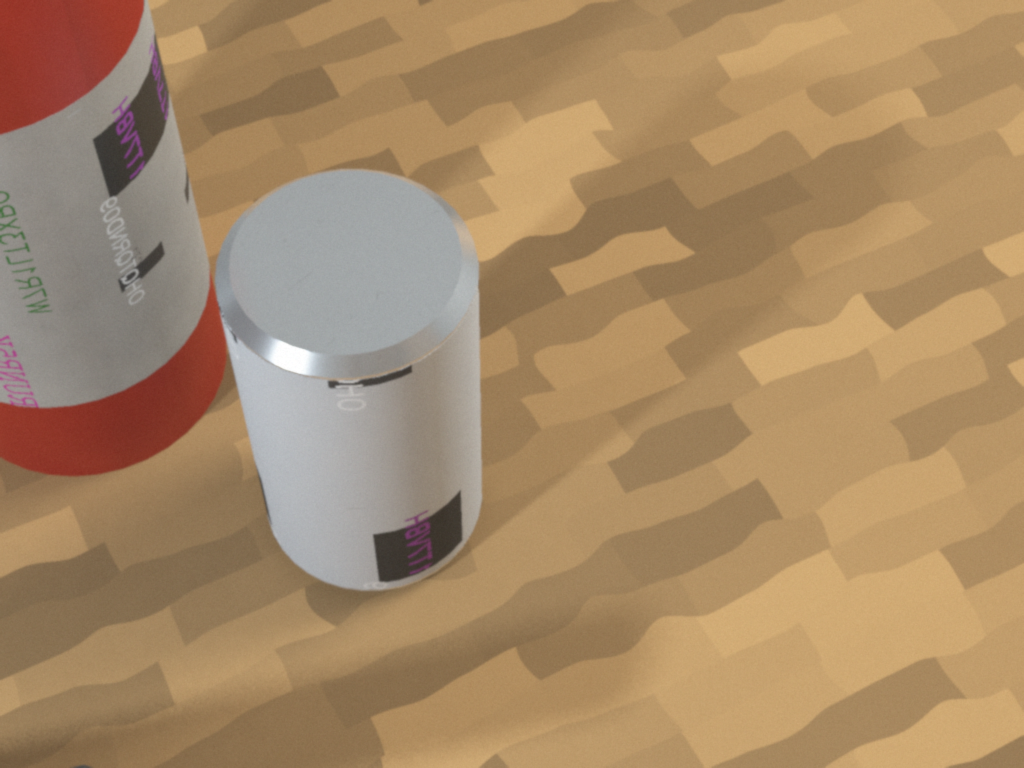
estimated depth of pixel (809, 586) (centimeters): 51
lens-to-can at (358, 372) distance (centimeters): 40
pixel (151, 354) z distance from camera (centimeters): 49
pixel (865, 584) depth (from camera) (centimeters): 51
